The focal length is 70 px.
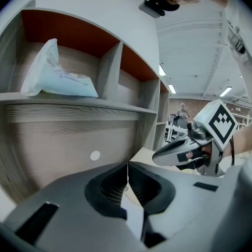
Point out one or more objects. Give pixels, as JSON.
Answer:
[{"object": "plastic bag", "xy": [54, 74]}]

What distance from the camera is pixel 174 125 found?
219.2 cm

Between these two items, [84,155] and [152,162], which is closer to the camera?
[84,155]

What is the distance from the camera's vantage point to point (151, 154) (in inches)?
16.52

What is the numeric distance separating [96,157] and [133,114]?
0.31 meters

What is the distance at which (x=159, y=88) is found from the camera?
15.07 inches

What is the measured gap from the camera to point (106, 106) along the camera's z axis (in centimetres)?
20.1

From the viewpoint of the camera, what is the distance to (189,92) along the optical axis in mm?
3249

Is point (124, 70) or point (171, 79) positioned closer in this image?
point (124, 70)

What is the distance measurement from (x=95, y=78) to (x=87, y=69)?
0.153 ft

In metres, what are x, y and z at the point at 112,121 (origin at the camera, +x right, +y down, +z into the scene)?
(-0.066, -0.023, 0.357)

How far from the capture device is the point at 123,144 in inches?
17.59

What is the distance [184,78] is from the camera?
91.27 inches

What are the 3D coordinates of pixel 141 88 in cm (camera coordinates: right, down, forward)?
(10.0, -25.5, 46.5)

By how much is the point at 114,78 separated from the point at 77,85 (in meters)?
0.11

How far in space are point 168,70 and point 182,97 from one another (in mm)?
2450

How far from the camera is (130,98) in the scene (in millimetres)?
417

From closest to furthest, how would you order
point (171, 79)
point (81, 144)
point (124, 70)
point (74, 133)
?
point (74, 133) < point (81, 144) < point (124, 70) < point (171, 79)
